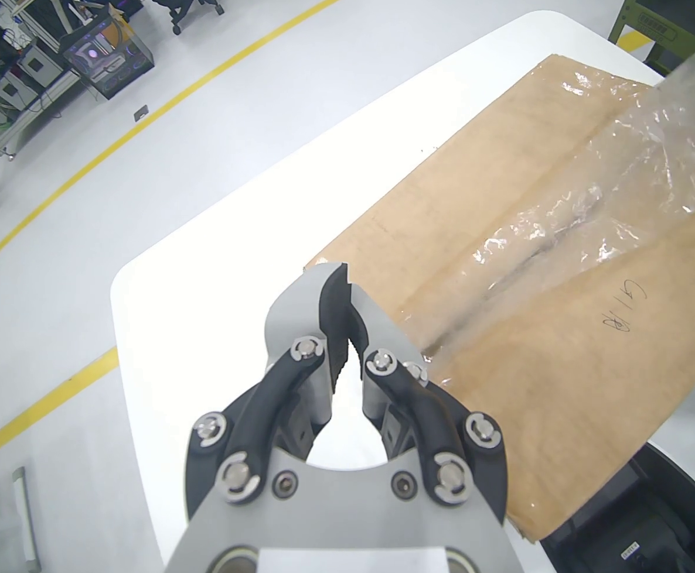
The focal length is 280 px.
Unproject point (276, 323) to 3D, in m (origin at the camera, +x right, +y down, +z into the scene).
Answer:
(-0.026, 0.013, 0.101)

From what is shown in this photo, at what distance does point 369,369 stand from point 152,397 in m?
0.488

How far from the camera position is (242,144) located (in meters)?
1.482

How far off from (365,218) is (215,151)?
163.4 centimetres

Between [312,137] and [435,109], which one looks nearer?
[435,109]

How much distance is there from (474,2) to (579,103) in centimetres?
192.1

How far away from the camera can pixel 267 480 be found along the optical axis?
6.1 centimetres

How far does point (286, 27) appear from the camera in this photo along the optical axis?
1.751 m

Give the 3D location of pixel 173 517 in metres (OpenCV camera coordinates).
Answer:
(-0.242, 0.320, 0.362)

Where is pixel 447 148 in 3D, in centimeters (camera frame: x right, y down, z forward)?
(8.7, -12.0, 24.0)

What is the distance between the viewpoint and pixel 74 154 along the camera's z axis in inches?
75.19

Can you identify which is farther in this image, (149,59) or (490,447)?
(149,59)

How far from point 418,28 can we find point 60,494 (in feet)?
9.443

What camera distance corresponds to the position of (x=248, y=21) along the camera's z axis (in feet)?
6.190

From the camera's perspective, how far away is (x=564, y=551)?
50.6 cm

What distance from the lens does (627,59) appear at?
0.398m

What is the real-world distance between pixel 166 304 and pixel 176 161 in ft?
4.909

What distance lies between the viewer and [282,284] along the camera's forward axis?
16.95 inches

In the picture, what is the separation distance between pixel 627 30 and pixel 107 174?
2956 millimetres

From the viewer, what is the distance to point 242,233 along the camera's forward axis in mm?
482

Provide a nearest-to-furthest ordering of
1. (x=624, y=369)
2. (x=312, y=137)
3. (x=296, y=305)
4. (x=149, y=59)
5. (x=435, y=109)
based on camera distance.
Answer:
(x=296, y=305)
(x=624, y=369)
(x=435, y=109)
(x=312, y=137)
(x=149, y=59)

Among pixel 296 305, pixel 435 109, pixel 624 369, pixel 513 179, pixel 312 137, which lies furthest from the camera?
pixel 312 137

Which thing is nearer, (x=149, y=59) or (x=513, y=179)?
(x=513, y=179)
